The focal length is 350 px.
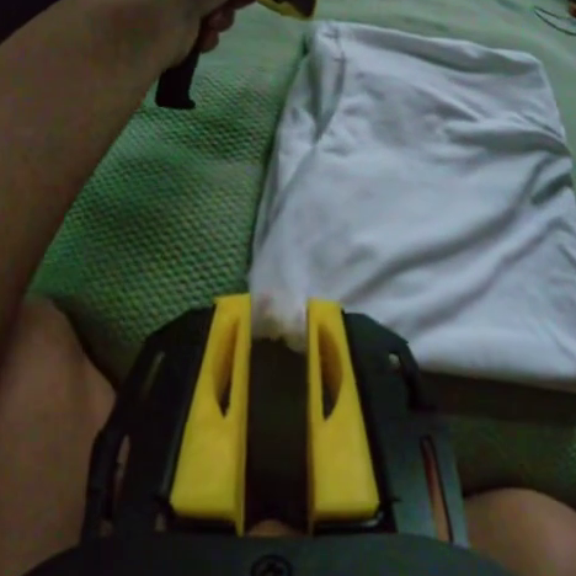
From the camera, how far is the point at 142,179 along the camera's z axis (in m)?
0.303

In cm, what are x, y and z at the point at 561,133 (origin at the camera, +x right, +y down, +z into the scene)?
(31.6, -18.4, 30.5)

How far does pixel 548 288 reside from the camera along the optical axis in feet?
0.828

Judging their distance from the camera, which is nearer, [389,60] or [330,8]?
[389,60]

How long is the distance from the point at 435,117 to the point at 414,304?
221mm

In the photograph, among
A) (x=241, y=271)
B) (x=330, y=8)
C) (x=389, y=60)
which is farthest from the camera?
(x=330, y=8)

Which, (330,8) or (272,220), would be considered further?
(330,8)

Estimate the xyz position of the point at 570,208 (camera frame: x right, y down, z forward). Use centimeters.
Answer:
(29.5, -8.8, 28.7)

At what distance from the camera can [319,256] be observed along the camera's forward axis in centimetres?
25.8

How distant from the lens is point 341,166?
0.293 meters

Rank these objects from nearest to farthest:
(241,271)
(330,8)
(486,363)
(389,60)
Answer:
(486,363), (241,271), (389,60), (330,8)

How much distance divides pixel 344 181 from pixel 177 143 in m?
0.171

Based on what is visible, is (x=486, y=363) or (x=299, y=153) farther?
(x=299, y=153)

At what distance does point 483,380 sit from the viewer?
0.809ft

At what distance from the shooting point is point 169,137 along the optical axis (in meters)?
0.325

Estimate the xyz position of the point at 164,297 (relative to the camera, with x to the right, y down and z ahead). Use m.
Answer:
(-0.100, 0.007, 0.268)

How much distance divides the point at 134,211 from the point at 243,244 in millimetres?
107

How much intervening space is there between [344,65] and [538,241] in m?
0.272

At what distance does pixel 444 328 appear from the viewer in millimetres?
237

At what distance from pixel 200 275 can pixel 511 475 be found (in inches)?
12.36

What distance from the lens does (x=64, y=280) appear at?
0.272m

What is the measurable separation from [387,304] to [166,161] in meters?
0.240

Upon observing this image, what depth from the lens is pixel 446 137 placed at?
31.7 centimetres
